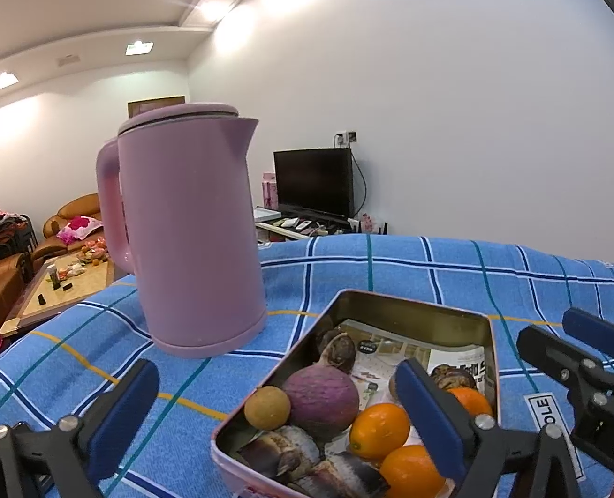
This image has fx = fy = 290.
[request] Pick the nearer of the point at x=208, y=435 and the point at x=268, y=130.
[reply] the point at x=208, y=435
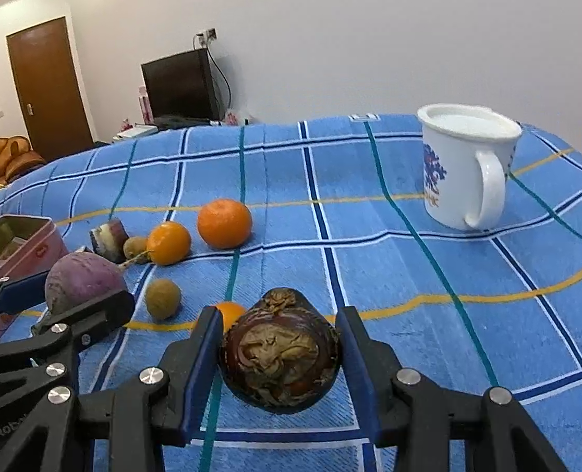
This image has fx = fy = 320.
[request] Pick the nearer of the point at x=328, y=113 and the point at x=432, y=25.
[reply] the point at x=432, y=25
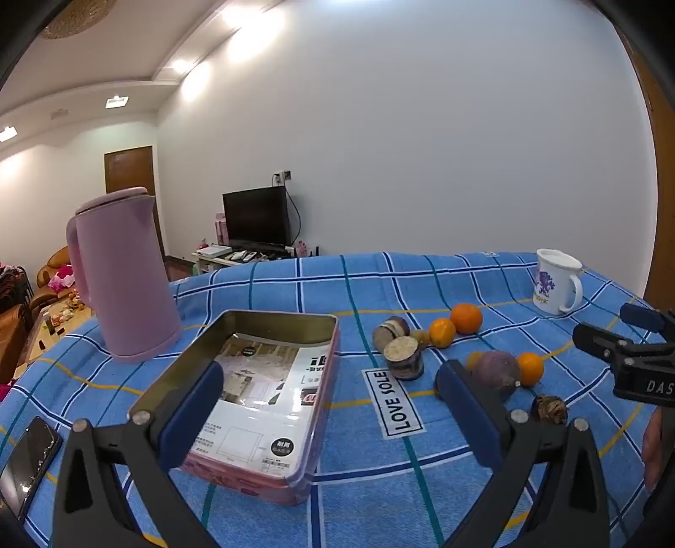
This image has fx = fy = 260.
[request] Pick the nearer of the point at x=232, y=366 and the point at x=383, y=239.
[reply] the point at x=232, y=366
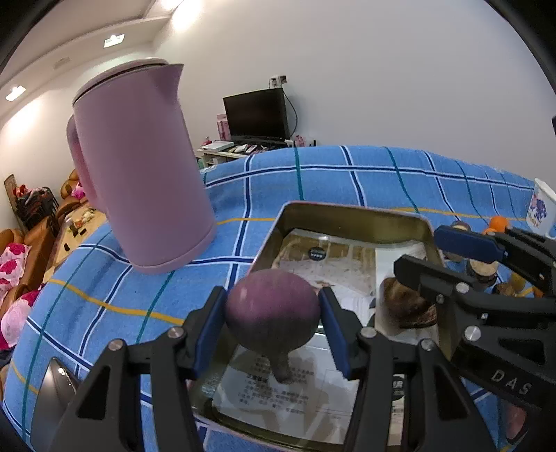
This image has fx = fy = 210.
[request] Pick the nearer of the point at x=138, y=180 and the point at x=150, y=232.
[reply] the point at x=138, y=180
